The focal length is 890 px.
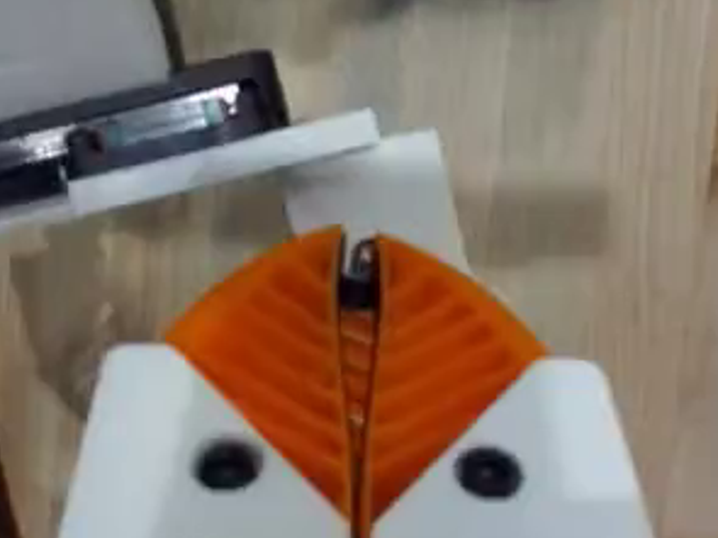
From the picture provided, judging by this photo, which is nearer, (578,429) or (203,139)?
(578,429)

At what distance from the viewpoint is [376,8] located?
1.270 ft

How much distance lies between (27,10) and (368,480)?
0.112 meters

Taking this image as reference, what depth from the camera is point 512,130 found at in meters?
0.392

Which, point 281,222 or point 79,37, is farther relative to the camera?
point 281,222

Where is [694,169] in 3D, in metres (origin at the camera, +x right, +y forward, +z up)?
(0.147, 0.393, 0.044)

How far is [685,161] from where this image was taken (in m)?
0.393

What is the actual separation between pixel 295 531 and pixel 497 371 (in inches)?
2.01

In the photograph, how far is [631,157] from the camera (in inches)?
15.46

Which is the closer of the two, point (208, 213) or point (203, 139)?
point (203, 139)

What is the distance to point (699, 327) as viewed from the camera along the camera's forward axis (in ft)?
1.308

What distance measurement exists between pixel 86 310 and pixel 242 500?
290 millimetres

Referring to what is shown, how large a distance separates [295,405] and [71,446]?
0.948 feet

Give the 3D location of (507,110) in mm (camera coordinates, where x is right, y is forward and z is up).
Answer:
(65, 391, 70)

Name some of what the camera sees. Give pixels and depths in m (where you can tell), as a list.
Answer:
- holder (359, 203): 0.217 m
- screw (361, 264)

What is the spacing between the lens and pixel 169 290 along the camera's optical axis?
15.63 inches

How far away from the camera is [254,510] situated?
0.412ft

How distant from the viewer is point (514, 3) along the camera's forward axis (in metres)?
0.387
